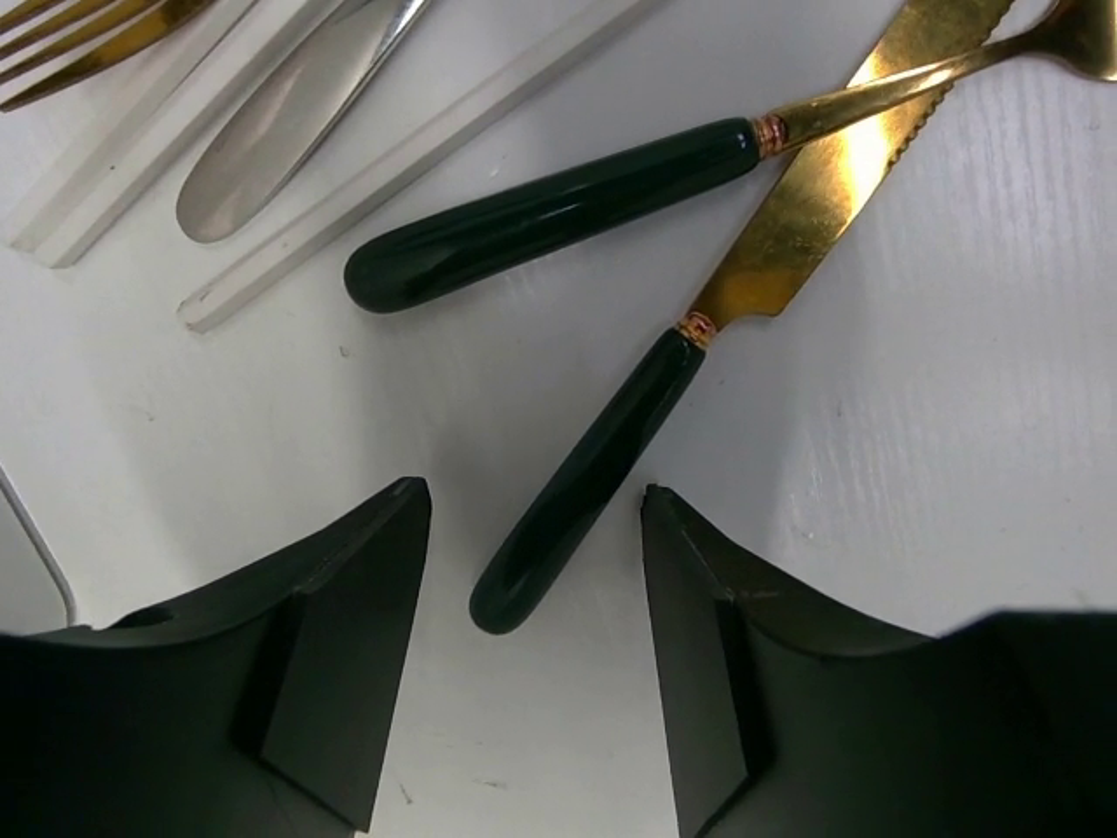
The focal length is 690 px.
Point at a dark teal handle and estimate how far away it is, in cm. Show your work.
Position in the image: (440, 254)
Edges: (348, 290), (753, 132)
Size in pixels = sqrt((753 - 348)^2 + (290 - 132)^2) = 435 px
Real size ≈ 8.4 cm
Distance = focal length * real size / size in pixels = 690 * 8.4 / 435 = 13.3 cm
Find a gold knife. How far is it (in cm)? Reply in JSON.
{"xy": [835, 173], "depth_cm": 12.6}
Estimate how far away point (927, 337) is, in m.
0.135
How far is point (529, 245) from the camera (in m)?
0.134
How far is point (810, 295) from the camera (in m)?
0.135
